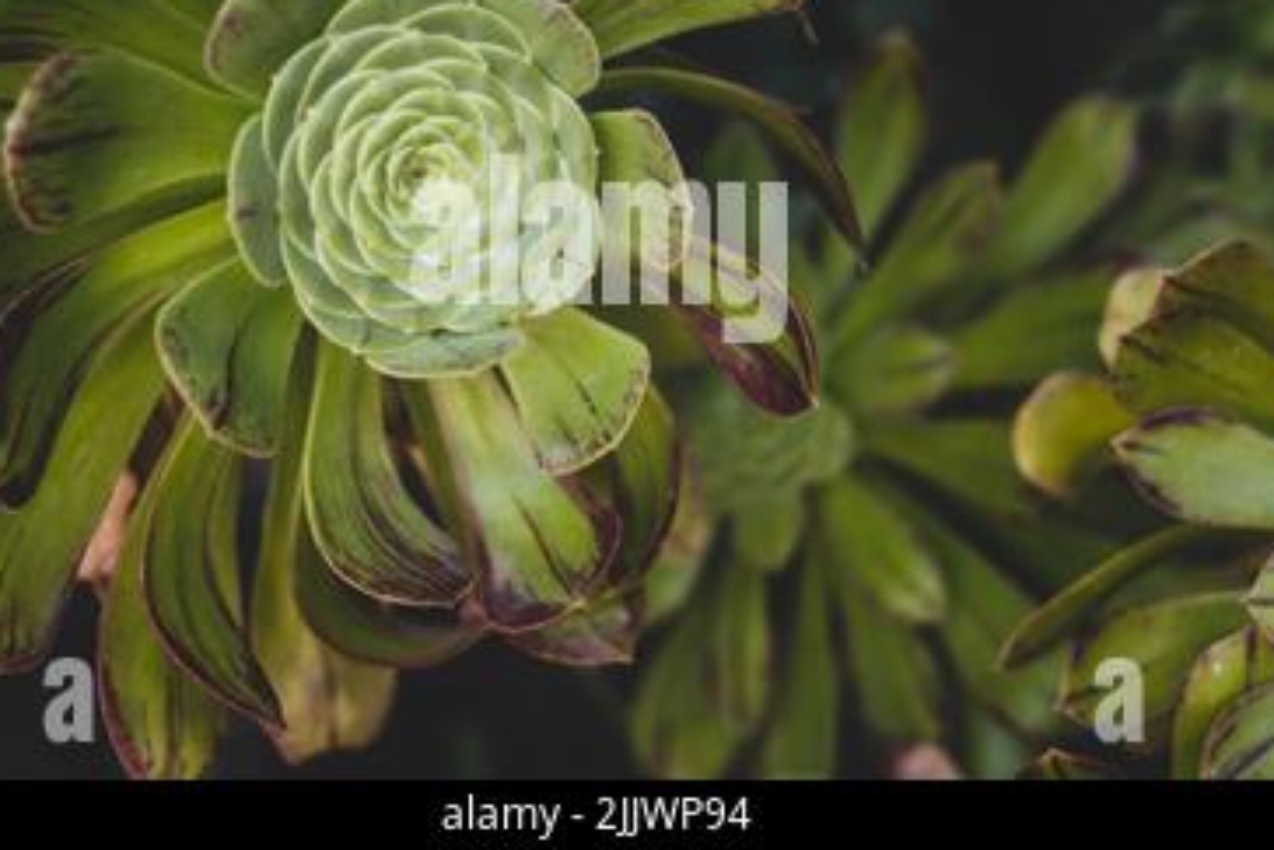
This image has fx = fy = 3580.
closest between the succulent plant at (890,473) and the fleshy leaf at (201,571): the fleshy leaf
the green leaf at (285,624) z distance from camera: 618mm
